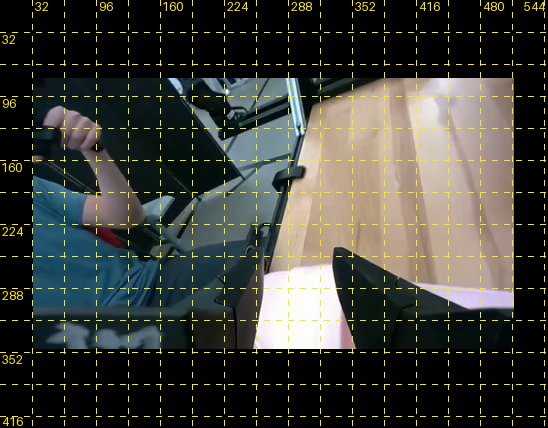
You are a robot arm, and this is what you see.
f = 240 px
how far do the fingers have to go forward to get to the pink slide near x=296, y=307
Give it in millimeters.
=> 73
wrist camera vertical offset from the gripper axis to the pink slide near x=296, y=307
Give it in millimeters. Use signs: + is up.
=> -95
